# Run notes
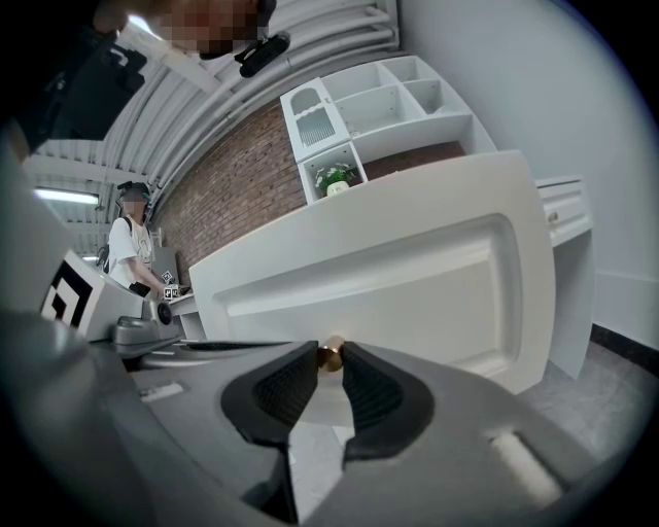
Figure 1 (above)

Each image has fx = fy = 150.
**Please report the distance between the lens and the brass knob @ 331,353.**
9.7 cm

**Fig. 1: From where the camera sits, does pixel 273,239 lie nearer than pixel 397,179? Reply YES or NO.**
NO

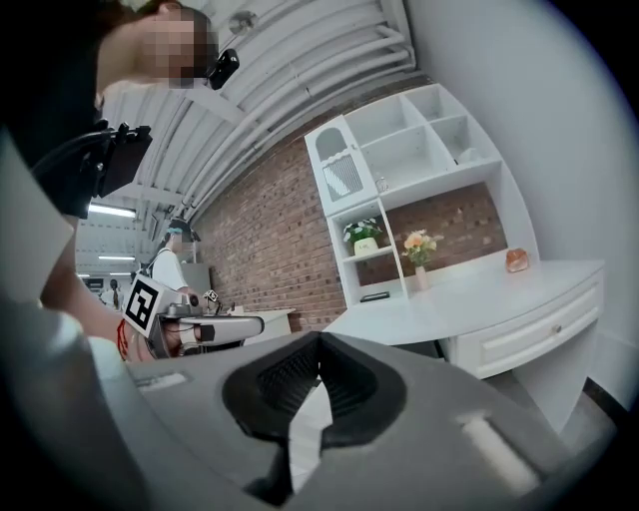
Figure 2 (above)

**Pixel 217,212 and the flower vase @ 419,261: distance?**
262.5 cm

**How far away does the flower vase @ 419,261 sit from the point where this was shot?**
68.7 cm

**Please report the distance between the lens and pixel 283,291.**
135.7 cm

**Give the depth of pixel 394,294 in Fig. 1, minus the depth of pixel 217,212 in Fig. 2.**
-194.2 cm

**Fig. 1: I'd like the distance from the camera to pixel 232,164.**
127.6 cm

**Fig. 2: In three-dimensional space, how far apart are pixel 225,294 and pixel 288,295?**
115.9 cm

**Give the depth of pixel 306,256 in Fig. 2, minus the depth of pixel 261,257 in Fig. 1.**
112.6 cm

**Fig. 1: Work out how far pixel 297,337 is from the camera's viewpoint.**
12.5 cm

